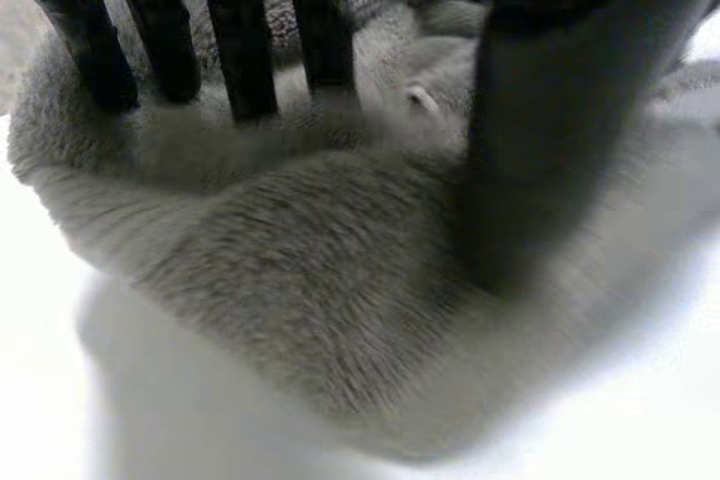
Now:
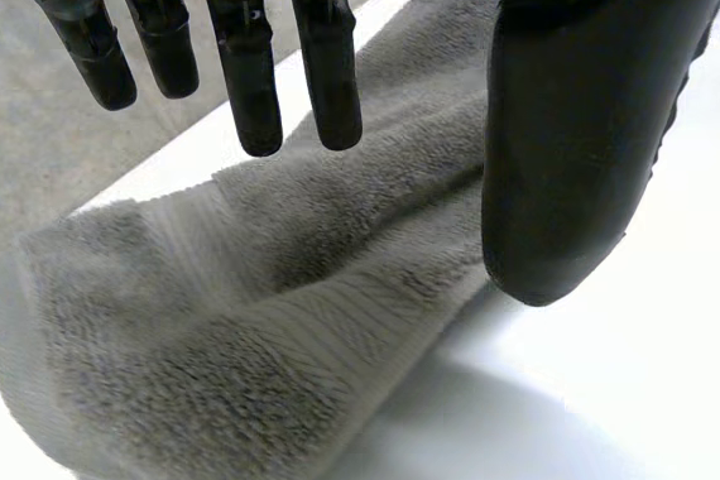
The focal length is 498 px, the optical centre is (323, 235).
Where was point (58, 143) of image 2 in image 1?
out of view
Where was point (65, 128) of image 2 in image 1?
out of view
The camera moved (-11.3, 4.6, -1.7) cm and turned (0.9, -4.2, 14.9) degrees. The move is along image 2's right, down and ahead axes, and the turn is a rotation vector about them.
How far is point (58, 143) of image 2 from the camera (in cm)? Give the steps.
In image 1: out of view, so can't triangulate
Estimated depth ≈ 56.8 cm
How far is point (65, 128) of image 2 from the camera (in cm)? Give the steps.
In image 1: out of view, so can't triangulate
Estimated depth ≈ 56.9 cm
